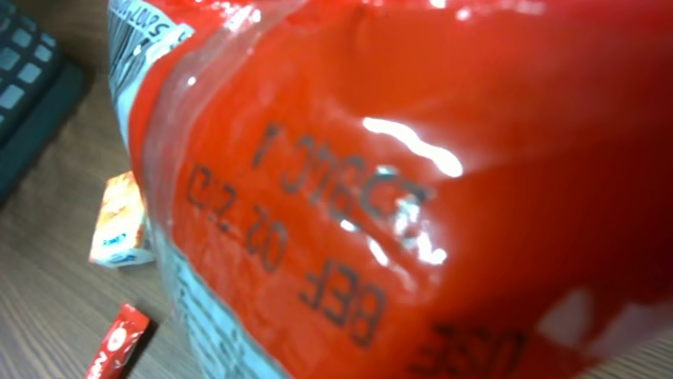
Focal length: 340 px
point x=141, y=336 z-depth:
24 cm
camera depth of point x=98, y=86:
42 cm
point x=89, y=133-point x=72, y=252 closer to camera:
Point x=72, y=252
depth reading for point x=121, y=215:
26 cm
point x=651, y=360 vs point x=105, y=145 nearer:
Point x=651, y=360
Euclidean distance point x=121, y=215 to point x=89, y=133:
18 cm
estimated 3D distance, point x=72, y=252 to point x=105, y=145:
11 cm
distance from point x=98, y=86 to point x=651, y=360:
54 cm
